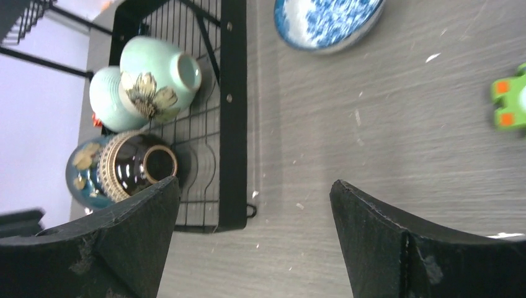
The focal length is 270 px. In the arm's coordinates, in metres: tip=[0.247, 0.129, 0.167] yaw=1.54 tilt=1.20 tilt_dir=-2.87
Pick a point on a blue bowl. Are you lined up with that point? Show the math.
Blue bowl: pixel (320, 25)
Spot straight below the gripper: (350, 197)
Offset right in the picture ≈ -0.011 m
Offset up in the picture ≈ 0.191 m
Picture right, in the arm's axes = (cos(yaw), sin(yaw)) = (cos(1.54), sin(1.54)) = (0.031, 1.000)
Picture up, in the arm's axes = (-sin(yaw), cos(yaw)) = (-1.000, 0.031)
Move = offset right × picture right + offset up × picture up = -0.011 × (0.031, 1.000) + 0.191 × (-1.000, 0.031) = (-0.191, -0.005) m
Goal = tip + move = (0.247, 0.129) + (-0.191, -0.005) = (0.056, 0.124) m
Distance to move = √((-0.191)² + (-0.005)²) = 0.191 m
Lined up (within 0.02 m)? 0.191 ≥ 0.02, so no
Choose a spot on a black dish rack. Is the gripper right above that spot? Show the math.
Black dish rack: pixel (205, 135)
Spot straight below the gripper: (350, 197)
Offset right in the picture ≈ -0.199 m
Offset up in the picture ≈ 0.096 m
Picture right, in the arm's axes = (cos(yaw), sin(yaw)) = (cos(1.54), sin(1.54)) = (0.031, 1.000)
Picture up, in the arm's axes = (-sin(yaw), cos(yaw)) = (-1.000, 0.031)
Move = offset right × picture right + offset up × picture up = -0.199 × (0.031, 1.000) + 0.096 × (-1.000, 0.031) = (-0.102, -0.196) m
Goal = tip + move = (0.247, 0.129) + (-0.102, -0.196) = (0.145, -0.067) m
Distance to move = √((-0.102)² + (-0.196)²) = 0.221 m
Lined up (within 0.02 m)? 0.221 ≥ 0.02, so no
